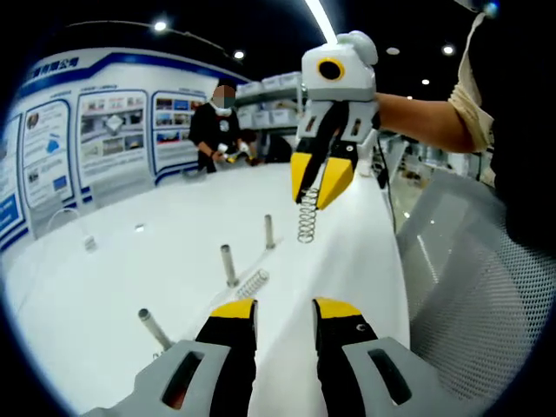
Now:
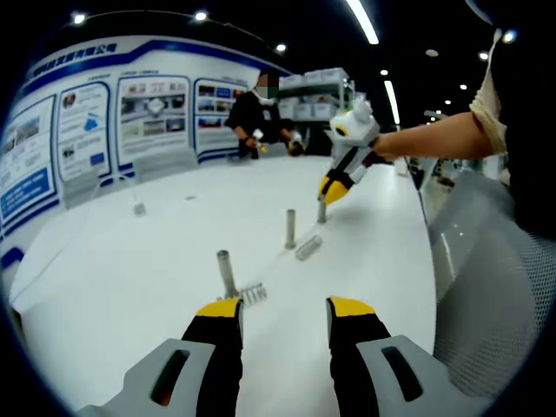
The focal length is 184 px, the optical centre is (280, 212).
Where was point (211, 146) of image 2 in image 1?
[170, 161]
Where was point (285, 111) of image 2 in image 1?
[244, 120]
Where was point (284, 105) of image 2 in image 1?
[243, 114]
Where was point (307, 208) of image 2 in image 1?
[259, 228]
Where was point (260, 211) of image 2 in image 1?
[206, 237]
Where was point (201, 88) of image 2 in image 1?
[158, 101]
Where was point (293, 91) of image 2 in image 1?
[251, 99]
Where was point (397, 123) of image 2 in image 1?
hidden
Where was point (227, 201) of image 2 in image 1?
[174, 227]
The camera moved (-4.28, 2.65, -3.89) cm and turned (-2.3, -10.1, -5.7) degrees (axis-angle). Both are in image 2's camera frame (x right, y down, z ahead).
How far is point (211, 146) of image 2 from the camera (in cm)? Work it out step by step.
Same point in image 1: (170, 161)
Lens distortion: too large to triangulate
Estimated depth ≈ 224.4 cm
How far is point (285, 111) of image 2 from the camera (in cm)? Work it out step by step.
Same point in image 1: (244, 120)
Lens distortion: too large to triangulate
Estimated depth ≈ 260.0 cm
